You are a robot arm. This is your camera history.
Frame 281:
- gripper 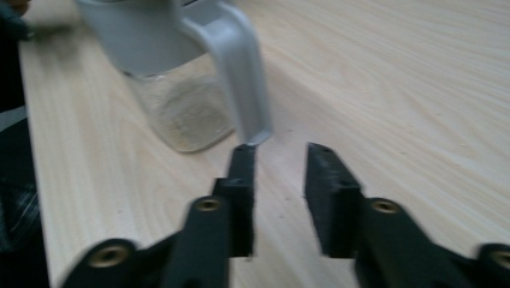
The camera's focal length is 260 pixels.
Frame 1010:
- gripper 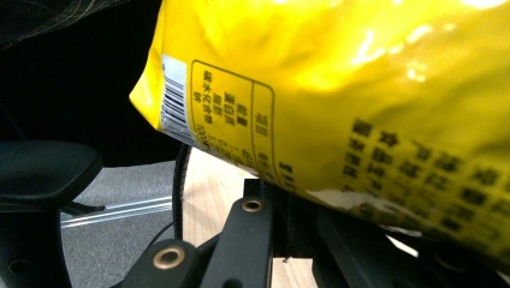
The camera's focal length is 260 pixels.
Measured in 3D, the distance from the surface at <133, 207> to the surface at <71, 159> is 99.5cm.
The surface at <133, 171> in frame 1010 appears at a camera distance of 138.1cm.
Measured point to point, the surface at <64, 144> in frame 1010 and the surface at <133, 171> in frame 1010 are 118.1cm apart.
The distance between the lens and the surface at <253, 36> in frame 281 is 11.6cm.
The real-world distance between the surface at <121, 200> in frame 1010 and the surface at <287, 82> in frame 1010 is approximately 133.8cm.
